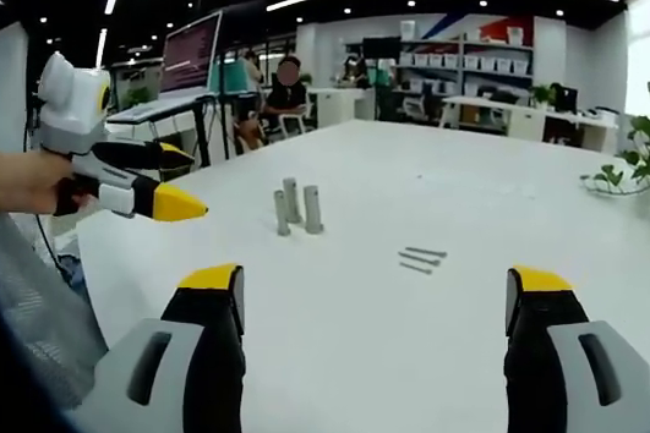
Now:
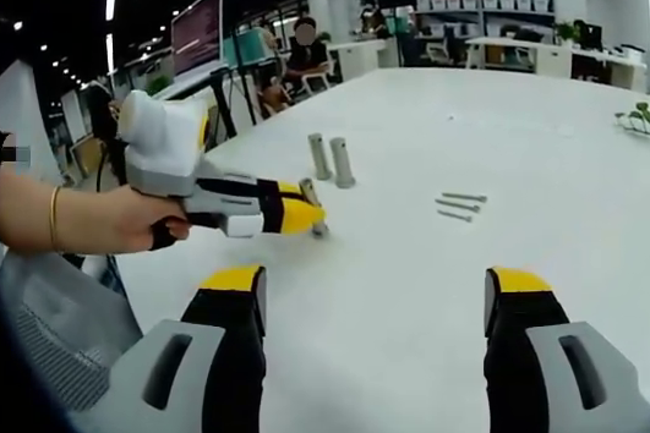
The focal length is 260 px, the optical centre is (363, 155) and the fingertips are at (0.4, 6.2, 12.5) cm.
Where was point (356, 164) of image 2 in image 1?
[326, 212]
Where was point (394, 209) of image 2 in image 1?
[359, 259]
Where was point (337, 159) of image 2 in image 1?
[308, 205]
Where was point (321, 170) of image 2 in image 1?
[292, 214]
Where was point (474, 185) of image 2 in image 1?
[436, 240]
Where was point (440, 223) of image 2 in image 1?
[401, 275]
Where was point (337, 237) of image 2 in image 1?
[302, 282]
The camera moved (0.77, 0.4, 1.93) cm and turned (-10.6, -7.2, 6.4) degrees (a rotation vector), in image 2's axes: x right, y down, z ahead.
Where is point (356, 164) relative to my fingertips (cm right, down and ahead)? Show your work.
In image 1: (326, 212)
Lens distortion: small
Corrected for the turn = (326, 212) rotated by (10.6, 7.2, -6.4) degrees = (363, 165)
Shift in x = 363 − 356 = 7 px, too small to triangulate
Depth ≈ 38.9 cm
Right of the camera = (x − centre x) × depth / focal length = (356 − 363) × 38.9 / 260 = -1.0 cm
Down from the camera = (y − centre y) × depth / focal length = (164 − 155) × 38.9 / 260 = 1.3 cm
Offset = (right, down, depth) − fingertips = (-1.0, 1.3, 38.9) − (0.4, 6.2, 12.5) = (-1.4, -4.9, 26.4) cm
Would closing now pinch that exact spot? no
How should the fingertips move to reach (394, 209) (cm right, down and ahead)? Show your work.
In image 1: (359, 259)
Lens distortion: small
Corrected for the turn = (359, 259) rotated by (10.6, 7.2, -6.4) degrees = (400, 205)
Shift in x = 400 − 394 = 6 px, too small to triangulate
Depth ≈ 28.4 cm
Right of the camera ≈ 3.5 cm
Down from the camera ≈ 6.1 cm
Offset = (right, down, depth) − fingertips = (3.5, 6.1, 28.4) − (0.4, 6.2, 12.5) = (3.1, -0.1, 15.9) cm
Would closing now pinch that exact spot? no
